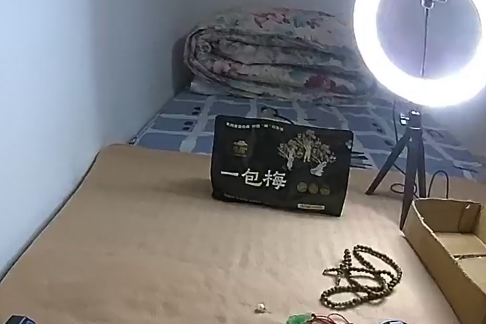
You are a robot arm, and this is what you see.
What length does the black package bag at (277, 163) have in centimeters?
23.6
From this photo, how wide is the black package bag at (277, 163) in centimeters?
14.8
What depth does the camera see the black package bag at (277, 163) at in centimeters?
66.9
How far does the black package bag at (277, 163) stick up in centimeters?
12.7
